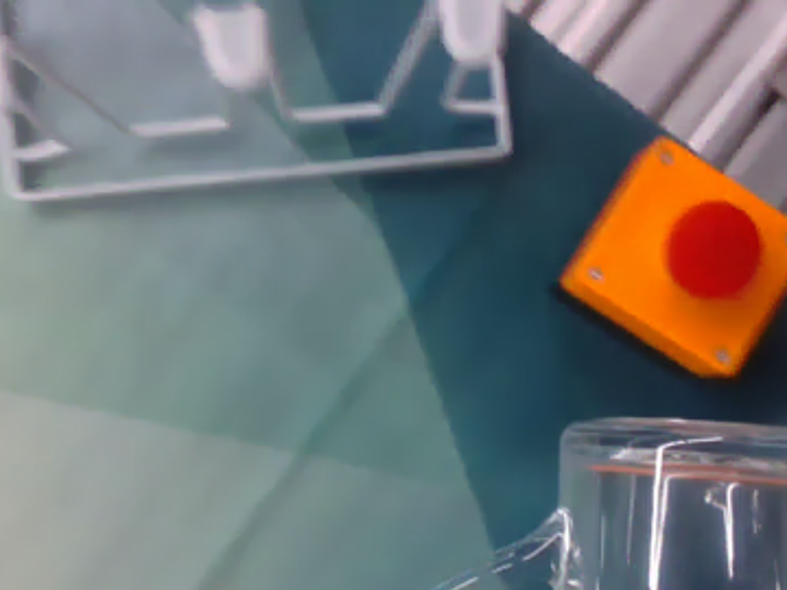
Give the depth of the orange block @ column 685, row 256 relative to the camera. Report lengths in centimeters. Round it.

It's 44 cm away.

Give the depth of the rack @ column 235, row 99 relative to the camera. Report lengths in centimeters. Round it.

It's 50 cm away.

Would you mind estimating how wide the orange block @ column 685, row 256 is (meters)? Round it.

I'd estimate 0.09 m.

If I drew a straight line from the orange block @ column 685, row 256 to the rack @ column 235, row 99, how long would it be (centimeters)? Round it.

Roughly 23 cm.

